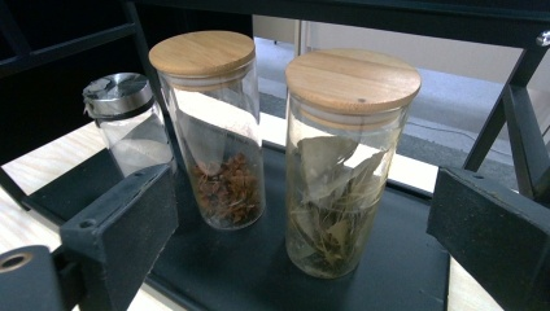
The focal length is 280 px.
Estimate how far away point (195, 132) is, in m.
0.193
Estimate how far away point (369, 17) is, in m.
0.213
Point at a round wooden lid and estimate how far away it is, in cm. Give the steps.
Pixel: (350, 80)
Edges: (287, 82), (420, 82)
Span in pixels = 420 − 287 = 133 px
Physical span ≈ 6.3 cm
Distance from the camera = focal length × physical span / span in pixels = 280 × 6.3 / 133 = 13.3 cm
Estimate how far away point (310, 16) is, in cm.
23.3
